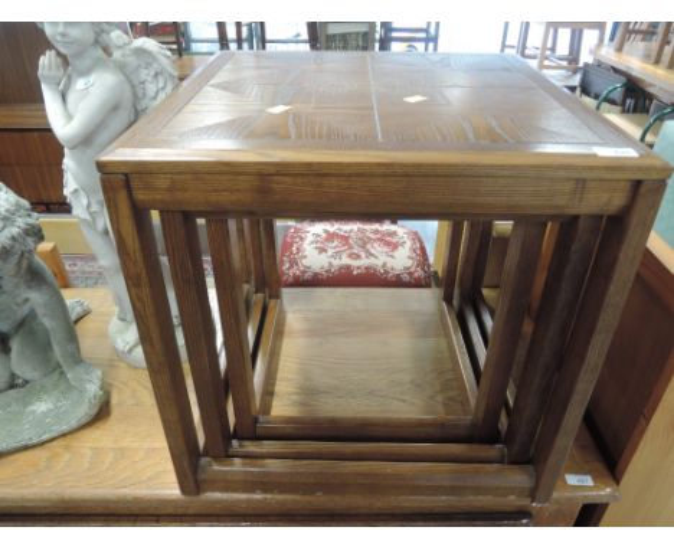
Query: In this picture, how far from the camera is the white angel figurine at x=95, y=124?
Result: Around 748 mm
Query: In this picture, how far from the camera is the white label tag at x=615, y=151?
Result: Around 561 mm
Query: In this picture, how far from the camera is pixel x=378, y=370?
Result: Around 911 mm
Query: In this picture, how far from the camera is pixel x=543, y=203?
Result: Around 563 mm
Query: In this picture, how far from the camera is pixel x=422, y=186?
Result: Around 555 mm
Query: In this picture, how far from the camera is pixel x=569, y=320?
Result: Around 651 mm
